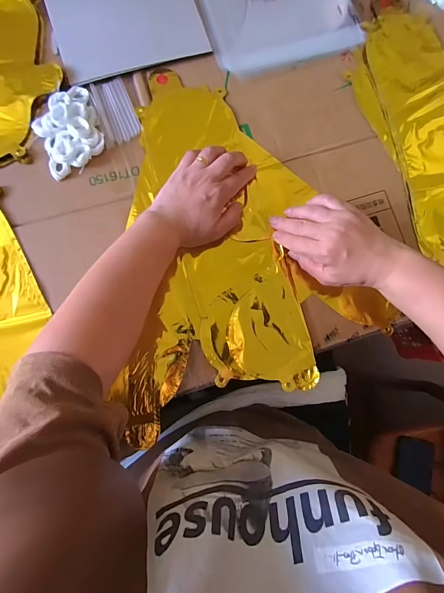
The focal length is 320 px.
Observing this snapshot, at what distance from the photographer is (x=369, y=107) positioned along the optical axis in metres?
0.438

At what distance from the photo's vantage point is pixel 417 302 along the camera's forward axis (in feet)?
1.093

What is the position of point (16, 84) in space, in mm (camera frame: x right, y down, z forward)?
(-261, -269, 407)

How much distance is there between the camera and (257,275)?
1.323 feet

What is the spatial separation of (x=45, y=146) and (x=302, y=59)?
36.6 cm

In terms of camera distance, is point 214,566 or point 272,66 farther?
point 272,66

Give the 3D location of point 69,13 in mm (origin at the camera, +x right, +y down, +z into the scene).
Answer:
(-207, -382, 433)

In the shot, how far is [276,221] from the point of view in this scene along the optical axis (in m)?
0.398

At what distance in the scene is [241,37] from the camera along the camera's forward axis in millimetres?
443

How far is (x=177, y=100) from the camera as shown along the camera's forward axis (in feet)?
1.396

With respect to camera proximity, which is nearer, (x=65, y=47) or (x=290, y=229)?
(x=290, y=229)

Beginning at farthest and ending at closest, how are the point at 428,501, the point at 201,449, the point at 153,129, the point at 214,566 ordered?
1. the point at 153,129
2. the point at 201,449
3. the point at 428,501
4. the point at 214,566

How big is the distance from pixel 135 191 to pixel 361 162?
0.303 meters

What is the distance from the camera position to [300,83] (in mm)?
443

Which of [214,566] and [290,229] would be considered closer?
[214,566]

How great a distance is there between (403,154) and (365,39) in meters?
0.179

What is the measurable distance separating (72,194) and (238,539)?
15.72 inches

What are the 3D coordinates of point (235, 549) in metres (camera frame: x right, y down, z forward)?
(0.009, 0.177, 0.224)

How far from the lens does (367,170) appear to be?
1.416ft

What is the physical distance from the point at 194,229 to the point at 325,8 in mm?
397

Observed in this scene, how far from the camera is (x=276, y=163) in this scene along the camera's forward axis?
423mm

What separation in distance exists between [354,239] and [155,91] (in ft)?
1.059

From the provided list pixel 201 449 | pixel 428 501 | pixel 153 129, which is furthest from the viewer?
pixel 153 129
